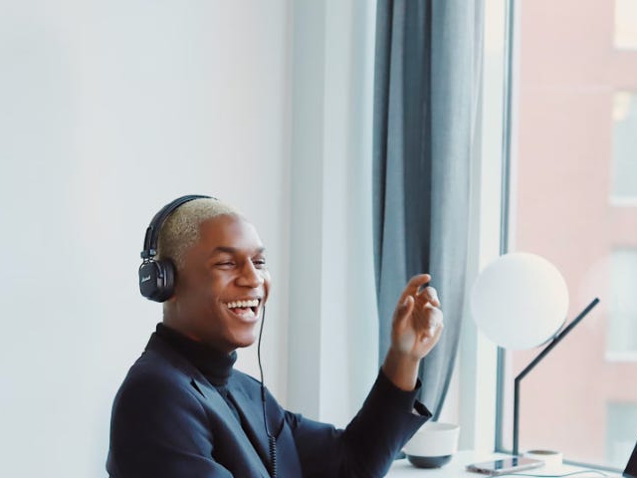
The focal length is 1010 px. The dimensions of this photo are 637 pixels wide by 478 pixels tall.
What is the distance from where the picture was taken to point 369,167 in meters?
2.77

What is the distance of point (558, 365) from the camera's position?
290 centimetres

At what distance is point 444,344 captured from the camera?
101 inches

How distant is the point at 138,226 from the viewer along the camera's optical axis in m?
2.31

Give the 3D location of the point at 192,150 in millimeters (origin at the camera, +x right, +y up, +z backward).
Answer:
(-308, 215, -2471)

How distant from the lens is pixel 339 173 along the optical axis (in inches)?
108

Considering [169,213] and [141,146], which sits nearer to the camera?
[169,213]

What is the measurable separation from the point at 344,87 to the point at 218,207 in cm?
134

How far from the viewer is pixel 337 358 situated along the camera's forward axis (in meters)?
2.76

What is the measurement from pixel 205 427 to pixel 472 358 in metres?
1.48

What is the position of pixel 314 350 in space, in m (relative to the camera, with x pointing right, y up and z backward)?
(-0.01, -0.30, -2.72)

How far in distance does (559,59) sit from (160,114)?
44.5 inches

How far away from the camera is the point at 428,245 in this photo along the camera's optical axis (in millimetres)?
2582

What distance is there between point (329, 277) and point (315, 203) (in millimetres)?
202

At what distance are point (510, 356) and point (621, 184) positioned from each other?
55 centimetres

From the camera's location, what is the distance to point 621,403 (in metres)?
2.81

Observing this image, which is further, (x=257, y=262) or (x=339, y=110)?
(x=339, y=110)

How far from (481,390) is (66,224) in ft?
3.98

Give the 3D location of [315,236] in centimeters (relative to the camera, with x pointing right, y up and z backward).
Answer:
(-1, 1, -273)

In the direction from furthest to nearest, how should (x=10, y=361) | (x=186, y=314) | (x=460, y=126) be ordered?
(x=460, y=126) > (x=10, y=361) > (x=186, y=314)

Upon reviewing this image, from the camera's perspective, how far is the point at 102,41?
88.2 inches

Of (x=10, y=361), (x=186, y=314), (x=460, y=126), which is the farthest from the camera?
(x=460, y=126)

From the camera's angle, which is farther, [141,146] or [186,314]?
[141,146]
